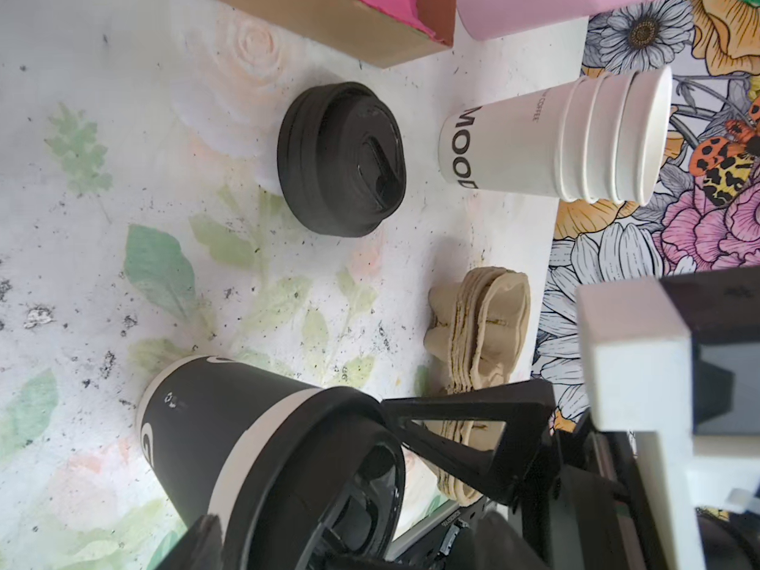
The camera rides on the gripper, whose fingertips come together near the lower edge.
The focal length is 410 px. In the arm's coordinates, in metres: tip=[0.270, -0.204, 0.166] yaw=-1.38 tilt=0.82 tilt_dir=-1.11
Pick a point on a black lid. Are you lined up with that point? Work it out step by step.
Black lid: at (262, 510)
Going straight down, the gripper lands at: (118, 352)
Offset right in the image ≈ 0.003 m
Offset up in the image ≈ -0.021 m
Image right, in the arm's axes = (cos(yaw), sin(yaw)) = (cos(-1.38), sin(-1.38)) = (0.190, -0.982)
Image up, in the arm's axes = (-sin(yaw), cos(yaw)) = (0.982, 0.190)
Move = offset right · image right + offset up · image up = 0.003 · (0.190, -0.982) + (-0.021) · (0.982, 0.190) = (-0.020, -0.007) m
Target = tip + move = (0.270, -0.204) + (-0.020, -0.007) = (0.250, -0.211) m
Distance to move = √((-0.020)² + (-0.007)²) = 0.021 m
Lined up (within 0.02 m)? 0.021 ≥ 0.02, so no
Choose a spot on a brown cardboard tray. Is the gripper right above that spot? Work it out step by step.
Brown cardboard tray: at (287, 8)
Going straight down, the gripper lands at: (118, 352)
Offset right in the image ≈ 0.099 m
Offset up in the image ≈ 0.157 m
Image right, in the arm's axes = (cos(yaw), sin(yaw)) = (cos(-1.38), sin(-1.38)) = (0.190, -0.982)
Image up, in the arm's axes = (-sin(yaw), cos(yaw)) = (0.982, 0.190)
Move = offset right · image right + offset up · image up = 0.099 · (0.190, -0.982) + 0.157 · (0.982, 0.190) = (0.173, -0.067) m
Target = tip + move = (0.270, -0.204) + (0.173, -0.067) = (0.443, -0.271) m
Distance to move = √(0.173² + (-0.067)²) = 0.186 m
Lined up (within 0.02 m)? 0.186 ≥ 0.02, so no
